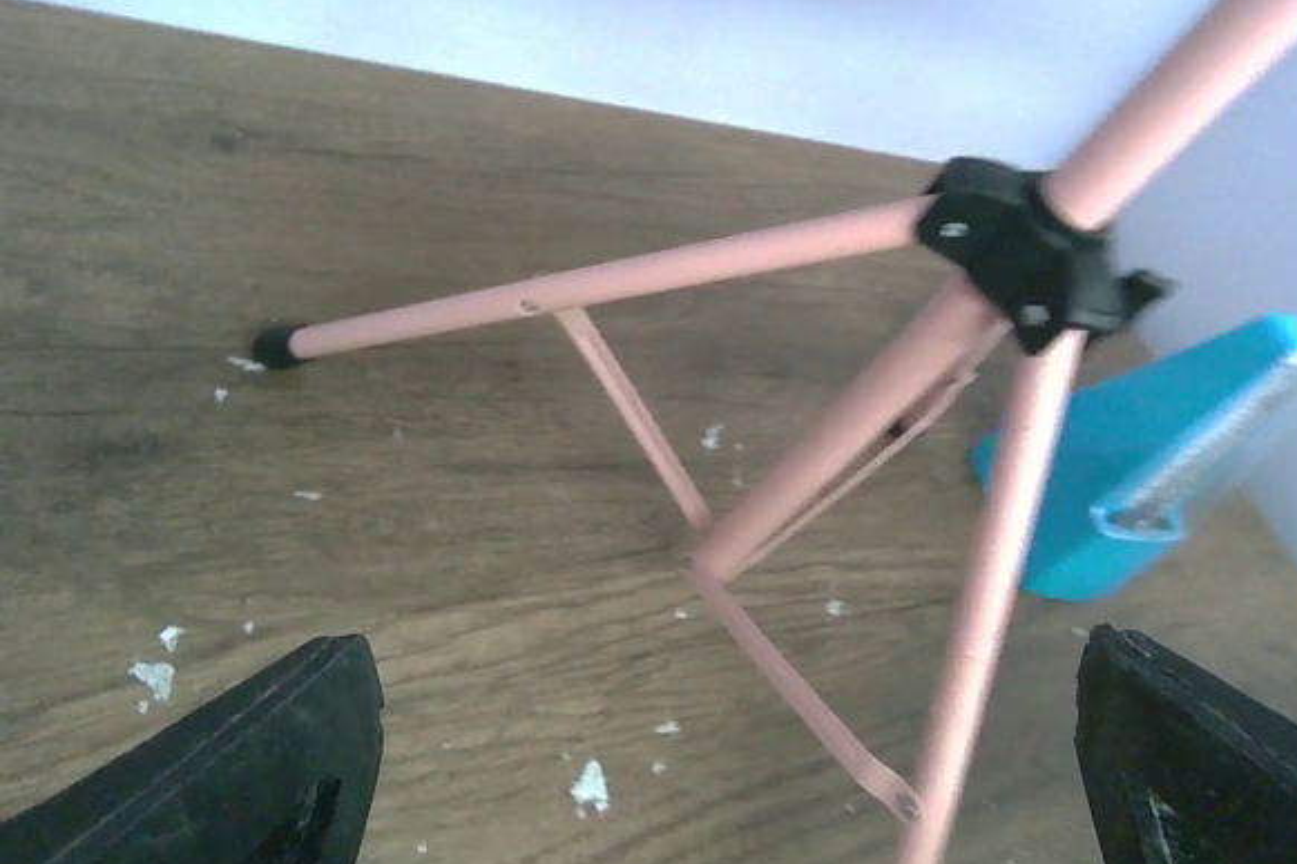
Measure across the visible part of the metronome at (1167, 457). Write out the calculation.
Physical size ~ 9.5 cm
Edge pixels: (1094, 386), (1211, 499)
Size in pixels = sqrt((1211 - 1094)**2 + (499 - 386)**2) = 163 px
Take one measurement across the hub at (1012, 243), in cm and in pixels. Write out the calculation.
Physical size ~ 6.2 cm
Edge pixels: (936, 178), (1115, 331)
Size in pixels = sqrt((1115 - 936)**2 + (331 - 178)**2) = 235 px
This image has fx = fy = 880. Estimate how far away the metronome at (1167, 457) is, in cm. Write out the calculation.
Depth = focal length * physical size / size in pixels = 880 * 9.5 / 163 = 51.3 cm
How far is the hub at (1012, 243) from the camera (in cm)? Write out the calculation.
Depth = focal length * physical size / size in pixels = 880 * 6.2 / 235 = 23.2 cm
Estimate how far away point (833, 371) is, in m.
0.574
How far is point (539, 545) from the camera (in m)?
0.403
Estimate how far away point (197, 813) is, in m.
0.064
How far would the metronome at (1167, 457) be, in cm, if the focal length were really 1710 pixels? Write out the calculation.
Depth = focal length * physical size / size in pixels = 1710 * 9.5 / 163 = 99.7 cm
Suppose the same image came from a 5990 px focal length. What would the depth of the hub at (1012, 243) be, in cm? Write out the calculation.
Depth = focal length * physical size / size in pixels = 5990 * 6.2 / 235 = 158.0 cm
